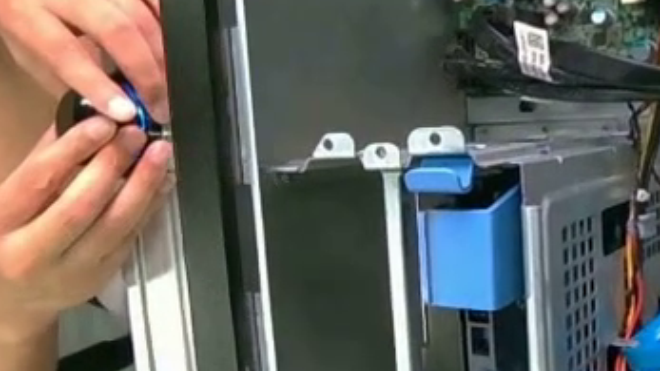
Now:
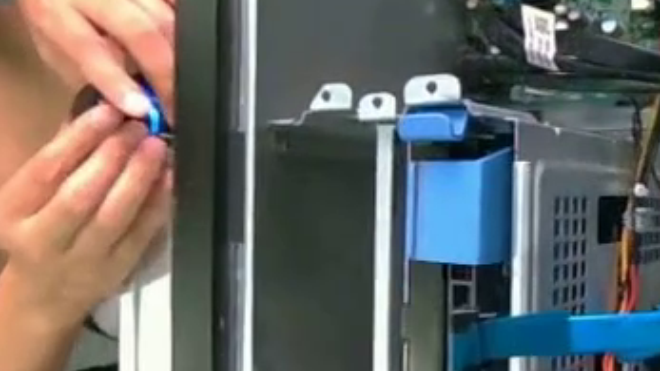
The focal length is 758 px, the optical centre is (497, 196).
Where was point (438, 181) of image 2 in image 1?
[448, 230]
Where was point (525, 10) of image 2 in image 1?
[518, 25]
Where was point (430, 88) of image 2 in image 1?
[434, 139]
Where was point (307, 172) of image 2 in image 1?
[311, 202]
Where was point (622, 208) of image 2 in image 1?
[625, 215]
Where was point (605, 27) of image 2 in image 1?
[595, 18]
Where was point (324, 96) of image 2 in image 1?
[326, 144]
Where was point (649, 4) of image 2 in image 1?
out of view
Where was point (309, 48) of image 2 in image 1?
[302, 81]
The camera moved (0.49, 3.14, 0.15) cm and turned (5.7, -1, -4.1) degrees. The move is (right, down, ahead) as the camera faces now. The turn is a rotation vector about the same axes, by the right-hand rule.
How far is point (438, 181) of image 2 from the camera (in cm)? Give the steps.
Match in image 1: (448, 230)
Lens distortion: small
Corrected for the turn = (448, 230) rotated by (-5.7, 1, 4.1) degrees = (456, 303)
Disparity in y = 303 − 181 = 122 px
Pixels from centre = 303 − 196 = 107 px
Depth = (focal length × move down − pixels from centre × move ahead) / disparity = (758 × 3.14 − 107 × 0.15) / 122 = (2380.12 − 16.05) / 122 = 2364.07 / 122 = 19.4 cm
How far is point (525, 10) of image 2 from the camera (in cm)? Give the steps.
Match in image 1: (518, 25)
Lens distortion: small
Corrected for the turn = (518, 25) rotated by (-5.7, 1, 4.1) degrees = (540, 105)
Disparity in y = 105 − 10 = 95 px
Pixels from centre = 105 − 196 = -91 px
Depth = (focal length × move down − pixels from centre × move ahead) / disparity = (758 × 3.14 − (-91) × 0.15) / 95 = (2380.12 − (-13.65)) / 95 = 2393.77 / 95 = 25.2 cm
